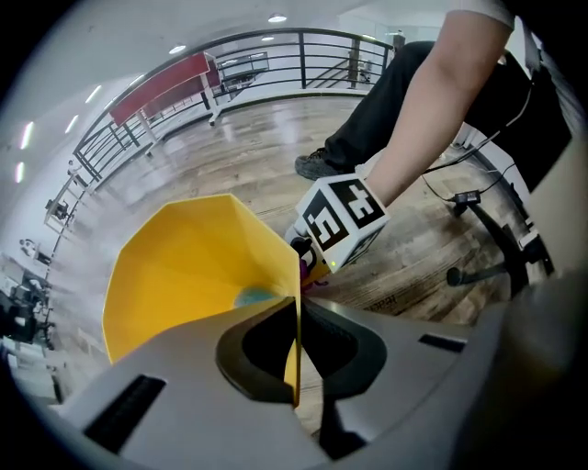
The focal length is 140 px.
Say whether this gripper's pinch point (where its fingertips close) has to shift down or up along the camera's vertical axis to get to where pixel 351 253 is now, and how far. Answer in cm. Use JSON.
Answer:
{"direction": "up", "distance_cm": 3.2}

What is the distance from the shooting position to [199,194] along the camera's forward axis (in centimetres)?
56.3

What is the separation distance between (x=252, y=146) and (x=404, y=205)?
0.857 m

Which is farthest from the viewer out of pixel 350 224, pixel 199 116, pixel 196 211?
pixel 199 116

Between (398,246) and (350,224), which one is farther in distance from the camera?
(398,246)

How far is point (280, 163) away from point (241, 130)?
2.209ft

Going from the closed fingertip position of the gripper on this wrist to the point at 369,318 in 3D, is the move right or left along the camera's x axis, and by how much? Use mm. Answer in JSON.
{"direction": "right", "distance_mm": 31}

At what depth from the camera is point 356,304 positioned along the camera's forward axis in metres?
0.313

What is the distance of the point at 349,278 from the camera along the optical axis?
13.68 inches

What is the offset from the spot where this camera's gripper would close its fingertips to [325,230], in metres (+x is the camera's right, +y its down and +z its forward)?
(0.023, -0.054, 0.029)

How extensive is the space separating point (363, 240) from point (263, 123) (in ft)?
4.202

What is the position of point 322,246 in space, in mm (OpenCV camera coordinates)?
(30, 17, 152)

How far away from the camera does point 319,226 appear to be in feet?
0.476

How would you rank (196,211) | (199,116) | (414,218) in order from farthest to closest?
(199,116) → (414,218) → (196,211)

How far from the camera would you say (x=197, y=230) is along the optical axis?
165 mm

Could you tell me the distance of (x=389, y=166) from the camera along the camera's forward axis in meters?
0.159

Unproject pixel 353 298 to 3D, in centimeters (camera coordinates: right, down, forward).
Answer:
(15.1, 17.5, 32.1)

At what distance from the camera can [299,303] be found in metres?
0.095

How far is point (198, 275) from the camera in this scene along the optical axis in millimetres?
190

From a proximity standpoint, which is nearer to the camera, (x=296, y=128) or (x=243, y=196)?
(x=243, y=196)

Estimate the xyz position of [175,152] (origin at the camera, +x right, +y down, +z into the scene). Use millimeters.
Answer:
(-1070, -702, 914)

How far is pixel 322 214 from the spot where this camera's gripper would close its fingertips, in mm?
77

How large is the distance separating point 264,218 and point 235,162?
1.423ft

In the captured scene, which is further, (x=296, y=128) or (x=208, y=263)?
(x=296, y=128)

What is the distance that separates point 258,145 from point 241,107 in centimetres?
144.2

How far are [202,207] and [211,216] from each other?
0.053 ft

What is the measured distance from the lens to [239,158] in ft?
2.260
